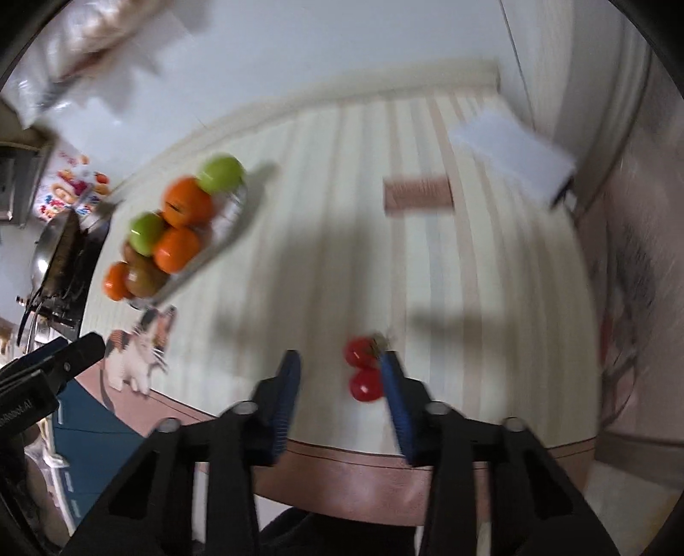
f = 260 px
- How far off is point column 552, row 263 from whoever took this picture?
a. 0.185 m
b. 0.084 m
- a. 0.185 m
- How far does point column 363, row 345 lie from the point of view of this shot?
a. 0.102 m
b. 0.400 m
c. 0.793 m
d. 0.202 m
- d. 0.202 m
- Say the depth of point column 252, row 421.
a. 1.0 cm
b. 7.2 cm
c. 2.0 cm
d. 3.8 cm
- b. 7.2 cm
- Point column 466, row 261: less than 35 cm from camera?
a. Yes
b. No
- a. Yes
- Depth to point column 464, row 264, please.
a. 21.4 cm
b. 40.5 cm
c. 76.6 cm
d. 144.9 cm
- a. 21.4 cm
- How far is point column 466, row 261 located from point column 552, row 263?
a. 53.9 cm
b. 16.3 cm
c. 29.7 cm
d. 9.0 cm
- d. 9.0 cm
